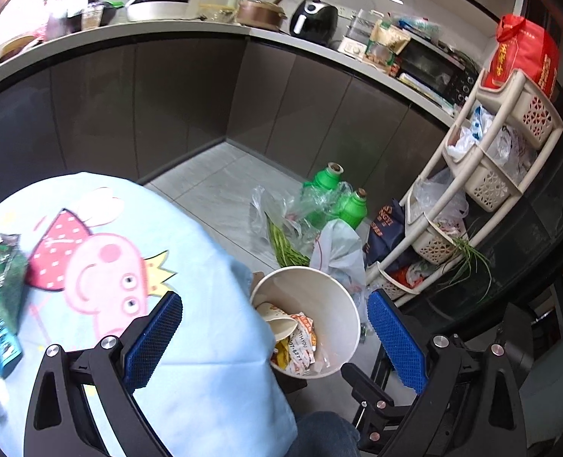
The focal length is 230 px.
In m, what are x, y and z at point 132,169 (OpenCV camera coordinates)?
(-0.686, -0.274, 0.892)

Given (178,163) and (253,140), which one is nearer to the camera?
(178,163)

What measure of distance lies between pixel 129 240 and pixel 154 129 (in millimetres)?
879

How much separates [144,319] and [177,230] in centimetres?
20.8

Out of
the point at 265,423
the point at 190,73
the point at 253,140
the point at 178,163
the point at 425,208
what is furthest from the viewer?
the point at 253,140

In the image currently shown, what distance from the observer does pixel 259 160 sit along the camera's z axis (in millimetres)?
1449

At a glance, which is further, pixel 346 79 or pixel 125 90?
pixel 346 79

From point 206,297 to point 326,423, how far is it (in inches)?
11.55

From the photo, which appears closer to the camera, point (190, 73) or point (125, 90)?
point (125, 90)

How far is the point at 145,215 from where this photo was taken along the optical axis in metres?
0.268

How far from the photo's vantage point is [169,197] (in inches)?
40.83

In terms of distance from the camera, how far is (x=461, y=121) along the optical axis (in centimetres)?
60.8

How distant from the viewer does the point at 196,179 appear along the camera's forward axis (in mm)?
1176

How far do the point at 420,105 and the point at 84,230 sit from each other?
3.931ft

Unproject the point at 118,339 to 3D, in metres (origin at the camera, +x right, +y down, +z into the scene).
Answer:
(-0.060, 0.041, 0.063)

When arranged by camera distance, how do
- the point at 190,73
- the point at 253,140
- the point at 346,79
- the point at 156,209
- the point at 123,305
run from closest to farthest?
1. the point at 123,305
2. the point at 156,209
3. the point at 190,73
4. the point at 346,79
5. the point at 253,140

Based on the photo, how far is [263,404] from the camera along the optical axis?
173mm

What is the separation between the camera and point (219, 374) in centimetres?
18.1

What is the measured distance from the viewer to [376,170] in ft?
3.692

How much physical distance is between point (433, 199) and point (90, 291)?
94.8 centimetres

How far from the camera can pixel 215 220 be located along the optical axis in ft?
3.407

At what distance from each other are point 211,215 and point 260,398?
950 mm

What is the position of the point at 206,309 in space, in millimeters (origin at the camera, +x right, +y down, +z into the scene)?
(-76, 83, 220)
